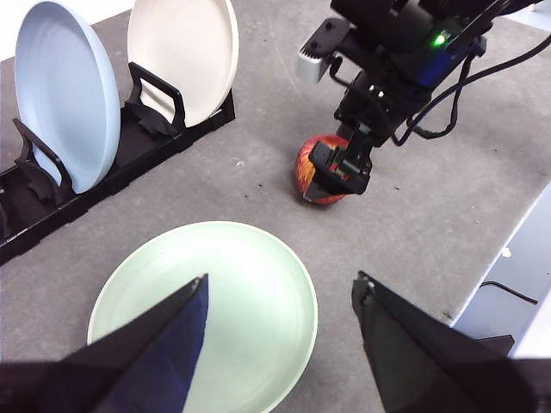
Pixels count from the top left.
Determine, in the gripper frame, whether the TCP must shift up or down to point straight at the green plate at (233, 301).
Shift down.
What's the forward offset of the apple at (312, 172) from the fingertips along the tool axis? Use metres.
0.291 m from the fingertips.
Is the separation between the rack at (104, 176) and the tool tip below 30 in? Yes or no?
yes
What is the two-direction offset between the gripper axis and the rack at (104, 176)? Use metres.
Move 0.190 m left and 0.045 m down.
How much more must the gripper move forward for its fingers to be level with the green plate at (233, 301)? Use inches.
8.2 in from the fingertips.
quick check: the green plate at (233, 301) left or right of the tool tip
Left.
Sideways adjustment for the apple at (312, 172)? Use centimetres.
3.2 cm right, approximately.
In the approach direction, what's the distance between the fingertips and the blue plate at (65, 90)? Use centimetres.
I'd say 35.0 cm.
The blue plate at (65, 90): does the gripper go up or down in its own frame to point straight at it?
Move up.
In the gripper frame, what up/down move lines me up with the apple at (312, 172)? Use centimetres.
You'd move 4.0 cm down.
